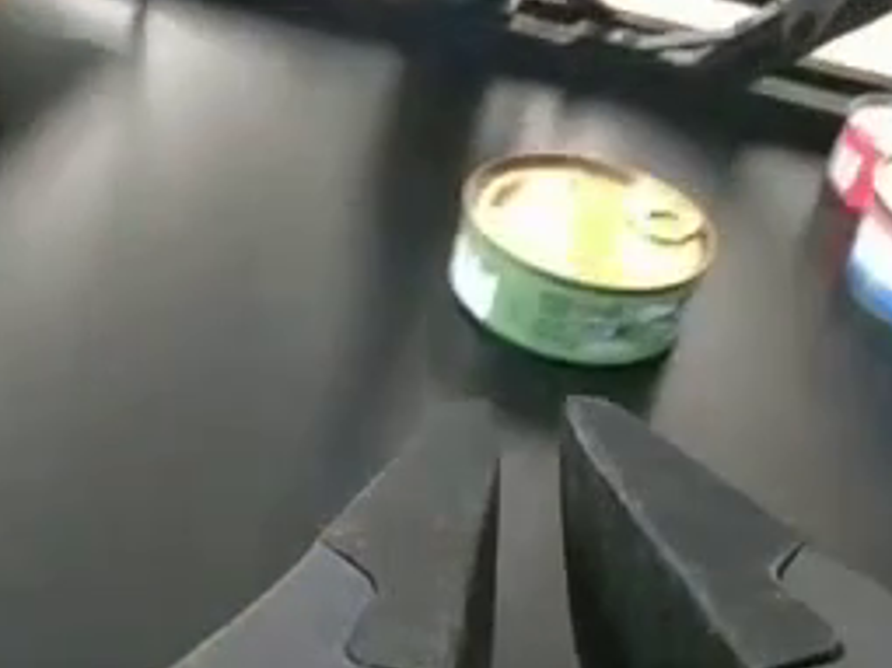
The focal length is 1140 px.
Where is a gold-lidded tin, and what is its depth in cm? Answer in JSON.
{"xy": [585, 243], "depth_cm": 37.8}
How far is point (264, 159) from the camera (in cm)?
44.6
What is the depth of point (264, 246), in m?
0.397
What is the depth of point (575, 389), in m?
0.360
